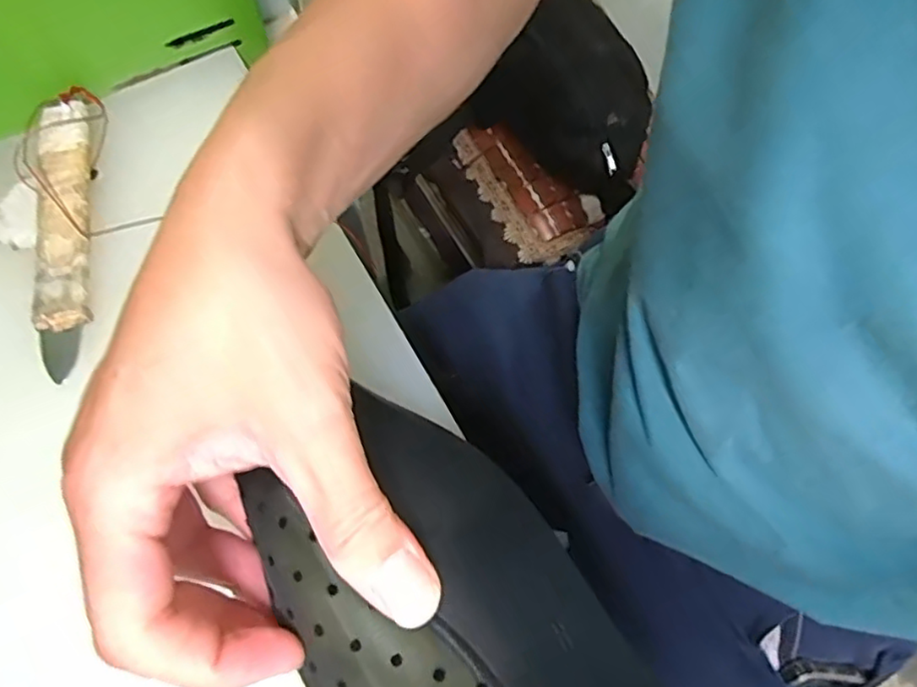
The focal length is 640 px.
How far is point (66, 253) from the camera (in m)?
0.329
